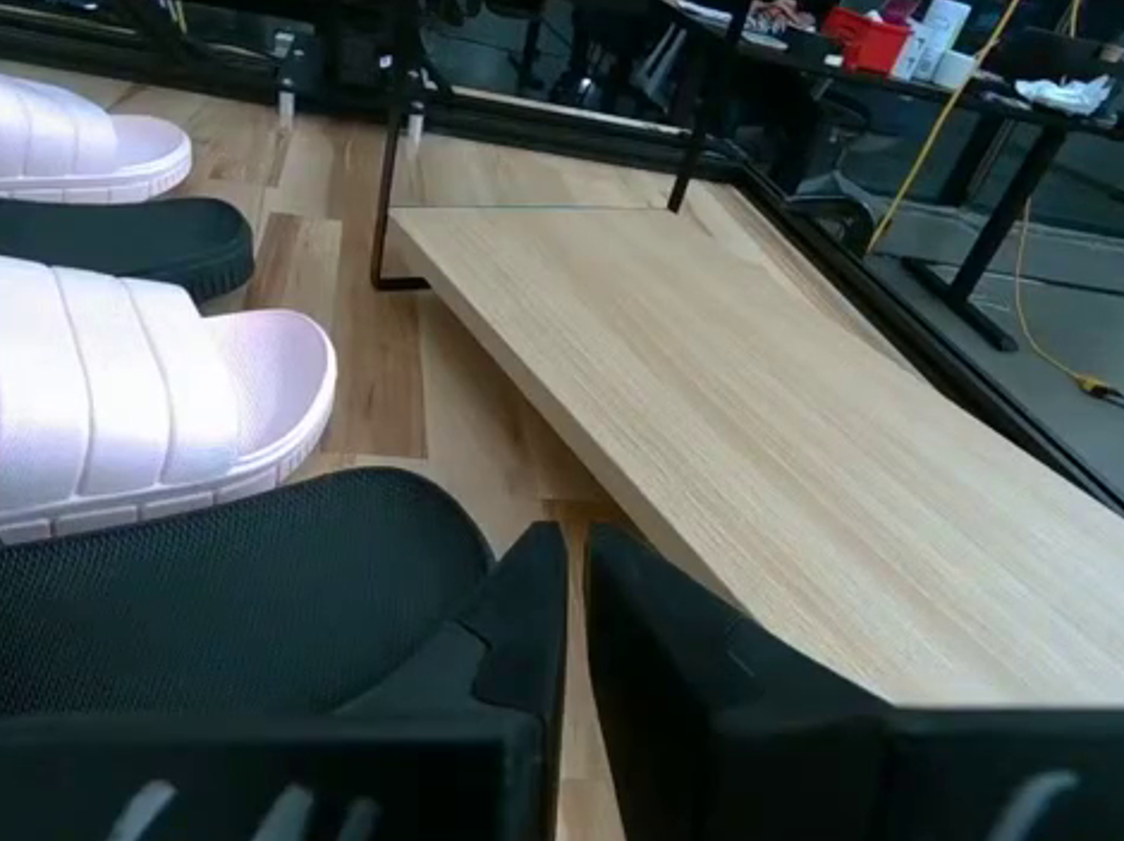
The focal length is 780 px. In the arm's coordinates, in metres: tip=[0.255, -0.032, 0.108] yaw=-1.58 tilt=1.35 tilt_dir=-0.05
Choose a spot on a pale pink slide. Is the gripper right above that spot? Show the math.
Pale pink slide: at (108, 409)
Going straight down, the gripper lands at: (481, 831)
Gap right in the image: about -0.116 m
Gap up in the image: about 0.110 m
Image right, in the arm's axes = (cos(yaw), sin(yaw)) = (cos(-1.58), sin(-1.58)) = (-0.009, -1.000)
Image up, in the arm's axes = (-sin(yaw), cos(yaw)) = (1.000, -0.009)
Move = gap right * image right + gap up * image up = -0.116 * (-0.009, -1.000) + 0.110 * (1.000, -0.009) = (0.111, 0.115) m
Target = tip + move = (0.255, -0.032) + (0.111, 0.115) = (0.366, 0.083) m
Length of the move = sqrt(0.111^2 + 0.115^2) = 0.160 m
Lined up (within 0.02 m)? 0.160 >= 0.02, so no
